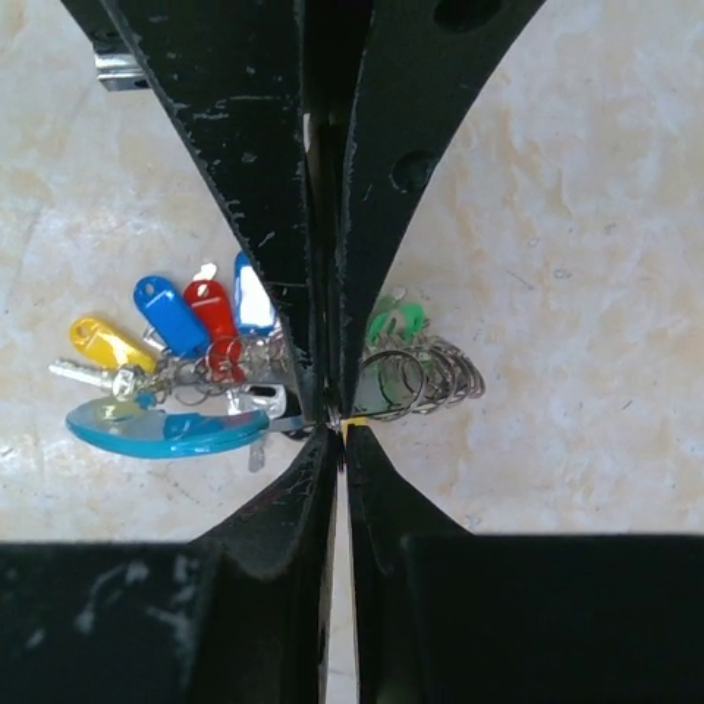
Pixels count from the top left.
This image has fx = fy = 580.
Prompt: Would the left arm have the shorter reach to the red-tagged key @ [207, 299], if arms stood at the photo's left and right edges?
[a] yes
[b] no
Response: a

Prompt: Were the red-tagged key @ [207, 299] exchanged with an item placed at the very middle of the picture, in which direction, left or right, would the red-tagged key @ [207, 299] be carried?
[a] right
[b] left
Response: a

